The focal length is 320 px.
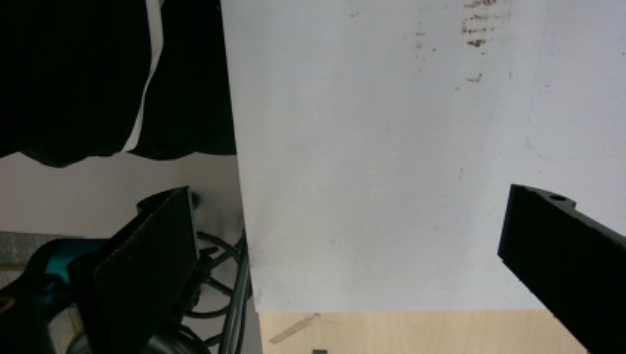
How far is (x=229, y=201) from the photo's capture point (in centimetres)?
108.7

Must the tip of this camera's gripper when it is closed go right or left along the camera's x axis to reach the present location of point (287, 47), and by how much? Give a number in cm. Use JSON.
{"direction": "left", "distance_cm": 3.3}

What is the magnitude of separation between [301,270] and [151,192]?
87.6 centimetres

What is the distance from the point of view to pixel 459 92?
31.5 centimetres

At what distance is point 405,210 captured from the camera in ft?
1.17

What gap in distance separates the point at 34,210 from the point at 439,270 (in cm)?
133.3

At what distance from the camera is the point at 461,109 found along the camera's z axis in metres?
0.32

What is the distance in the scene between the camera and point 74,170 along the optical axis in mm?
1055

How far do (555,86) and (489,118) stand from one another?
6.8cm

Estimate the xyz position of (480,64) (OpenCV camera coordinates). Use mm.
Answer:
(162, -108, 307)

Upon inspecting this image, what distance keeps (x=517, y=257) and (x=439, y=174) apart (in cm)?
25.8

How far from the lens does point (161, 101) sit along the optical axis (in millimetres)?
412

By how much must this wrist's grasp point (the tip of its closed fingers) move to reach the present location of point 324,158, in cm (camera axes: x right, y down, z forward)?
(0.3, -2.5, 22.6)

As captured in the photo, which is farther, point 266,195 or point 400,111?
point 266,195

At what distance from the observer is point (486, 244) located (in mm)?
369

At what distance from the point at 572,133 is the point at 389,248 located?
0.22 meters

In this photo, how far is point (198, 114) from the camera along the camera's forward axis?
1.428 feet

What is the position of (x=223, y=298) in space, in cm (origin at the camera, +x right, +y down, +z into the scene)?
(-32.7, 45.1, 117.8)

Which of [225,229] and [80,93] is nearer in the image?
[80,93]

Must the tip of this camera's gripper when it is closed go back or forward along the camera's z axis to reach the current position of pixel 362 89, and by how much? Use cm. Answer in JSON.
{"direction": "forward", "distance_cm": 20.3}

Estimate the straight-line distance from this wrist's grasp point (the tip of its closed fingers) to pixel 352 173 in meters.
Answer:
0.23

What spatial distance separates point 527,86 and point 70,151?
1.621 feet

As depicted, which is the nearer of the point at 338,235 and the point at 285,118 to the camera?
the point at 285,118

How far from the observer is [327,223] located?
1.191ft

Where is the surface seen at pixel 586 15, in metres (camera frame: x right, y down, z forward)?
(0.252, -0.148, 0.293)
